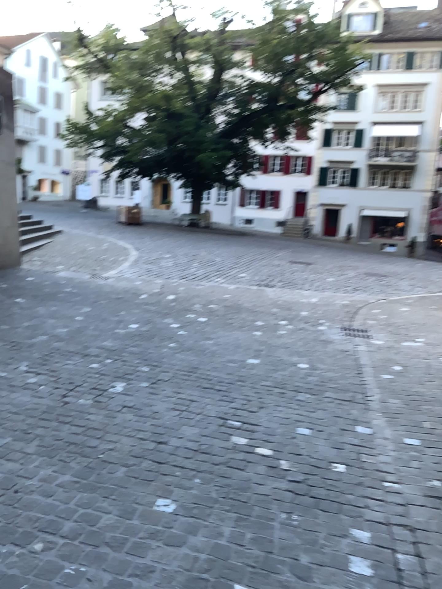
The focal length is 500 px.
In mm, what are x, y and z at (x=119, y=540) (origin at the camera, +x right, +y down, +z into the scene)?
(-410, 1032, 2020)

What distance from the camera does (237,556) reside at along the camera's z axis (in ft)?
6.48

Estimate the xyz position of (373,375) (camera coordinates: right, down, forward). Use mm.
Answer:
(1409, 803, 4566)

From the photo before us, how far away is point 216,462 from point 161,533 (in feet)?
2.23

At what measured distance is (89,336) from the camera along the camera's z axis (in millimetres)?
4848

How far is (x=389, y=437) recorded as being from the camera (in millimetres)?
3287

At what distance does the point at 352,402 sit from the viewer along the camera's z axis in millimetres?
3852

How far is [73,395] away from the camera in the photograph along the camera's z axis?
345 cm

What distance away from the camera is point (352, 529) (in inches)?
89.2

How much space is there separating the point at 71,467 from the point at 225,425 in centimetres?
104

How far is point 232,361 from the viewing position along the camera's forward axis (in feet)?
14.8

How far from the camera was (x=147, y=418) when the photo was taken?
3.19 m

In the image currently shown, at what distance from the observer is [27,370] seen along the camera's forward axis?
153 inches

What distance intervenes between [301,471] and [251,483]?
0.33 meters

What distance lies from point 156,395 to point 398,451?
65.8 inches

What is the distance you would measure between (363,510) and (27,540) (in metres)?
1.54

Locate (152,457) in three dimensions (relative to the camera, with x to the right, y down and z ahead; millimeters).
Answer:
(-372, 926, 2699)
